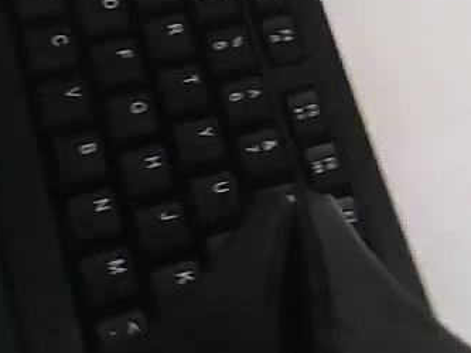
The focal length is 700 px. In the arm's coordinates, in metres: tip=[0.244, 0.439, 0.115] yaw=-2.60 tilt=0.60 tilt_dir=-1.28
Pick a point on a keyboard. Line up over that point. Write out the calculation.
Keyboard: at (103, 58)
Spot straight below the gripper: (218, 261)
Offset right in the picture ≈ -0.043 m
Offset up in the picture ≈ 0.066 m
Picture right, in the arm's axes = (cos(yaw), sin(yaw)) = (cos(-2.60), sin(-2.60)) = (-0.857, -0.516)
Picture up, in the arm's axes = (-sin(yaw), cos(yaw)) = (0.516, -0.857)
Move = offset right · picture right + offset up · picture up = -0.043 · (-0.857, -0.516) + 0.066 · (0.516, -0.857) = (0.071, -0.034) m
New position = tip + move = (0.244, 0.439) + (0.071, -0.034) = (0.315, 0.405) m
Length of the move = √(0.071² + (-0.034)²) = 0.079 m
Lined up already (within 0.02 m)? 0.079 ≥ 0.02, so no
